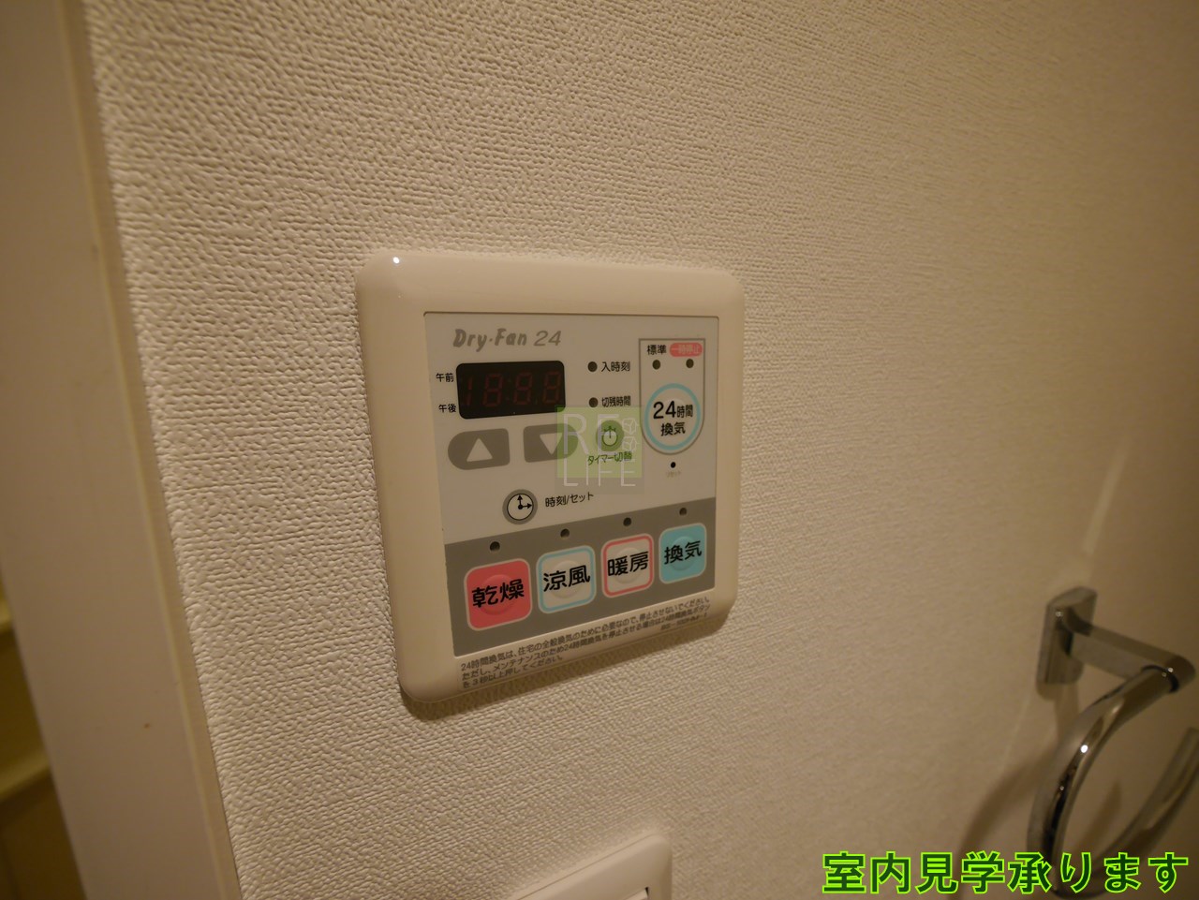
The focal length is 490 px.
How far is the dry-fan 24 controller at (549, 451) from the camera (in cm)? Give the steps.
Endpoints: (448, 254), (448, 699)
Physical span ≈ 13.6 cm
Span in pixels = 699 − 254 = 445 px
Distance = focal length × physical span ÷ span in pixels = 490 × 13.6 ÷ 445 = 15.0 cm
